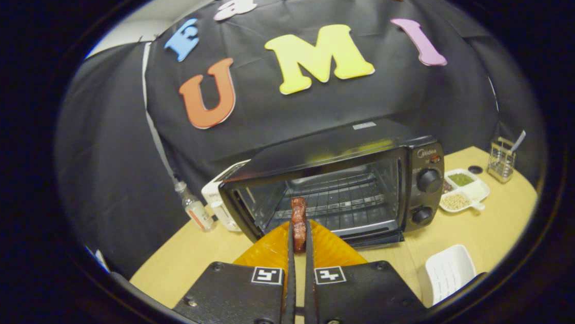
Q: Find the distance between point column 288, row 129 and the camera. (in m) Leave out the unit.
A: 0.590
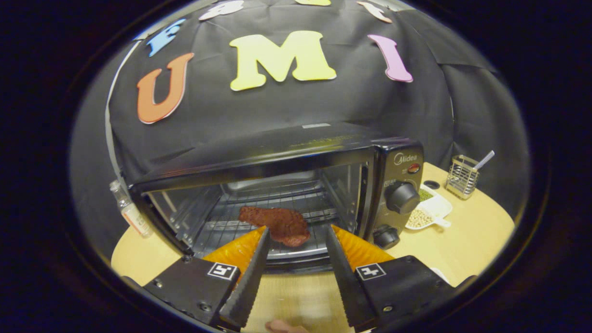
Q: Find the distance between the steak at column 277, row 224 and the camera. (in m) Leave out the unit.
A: 0.202
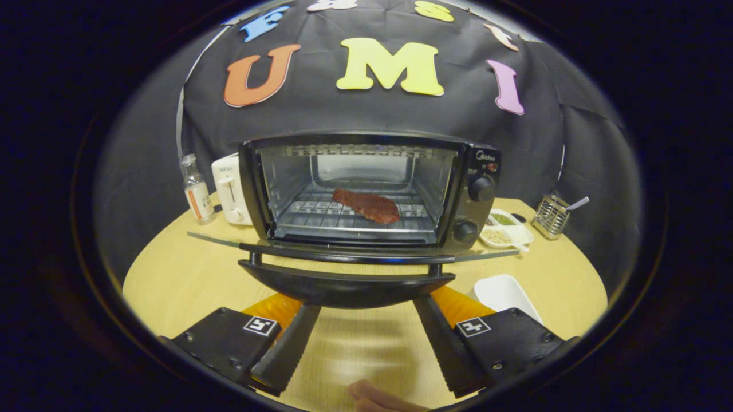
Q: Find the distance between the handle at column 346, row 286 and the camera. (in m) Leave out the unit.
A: 0.087
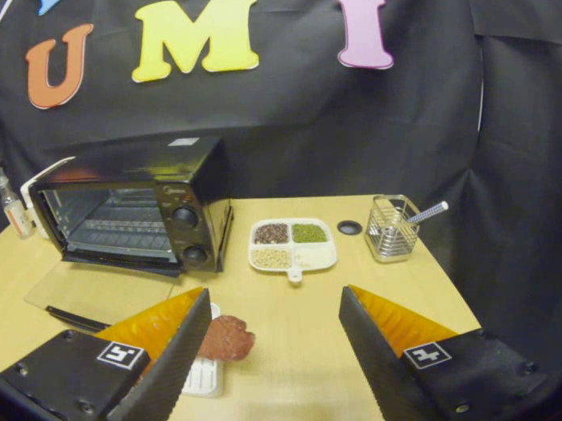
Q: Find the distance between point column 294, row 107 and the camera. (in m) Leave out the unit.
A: 0.622
